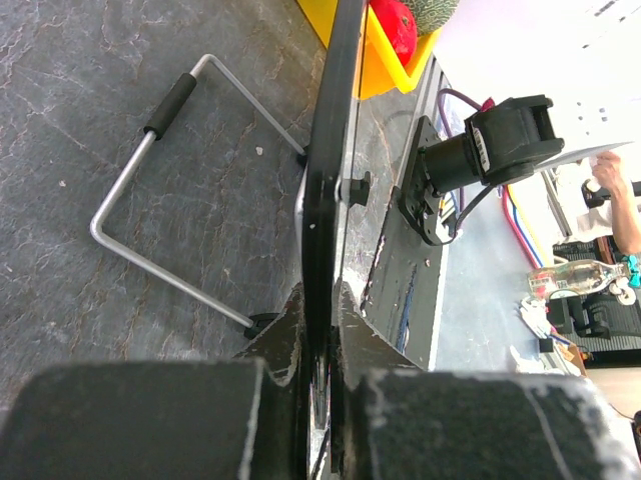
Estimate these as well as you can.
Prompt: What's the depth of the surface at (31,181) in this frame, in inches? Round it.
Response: Its depth is about 7 in.

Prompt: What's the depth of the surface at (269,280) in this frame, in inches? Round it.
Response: Its depth is about 10 in.

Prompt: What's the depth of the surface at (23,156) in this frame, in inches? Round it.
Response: Its depth is about 7 in.

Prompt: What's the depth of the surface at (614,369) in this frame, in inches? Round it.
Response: Its depth is about 136 in.

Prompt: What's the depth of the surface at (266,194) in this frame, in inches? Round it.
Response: Its depth is about 11 in.

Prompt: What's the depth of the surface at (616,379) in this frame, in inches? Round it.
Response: Its depth is about 127 in.

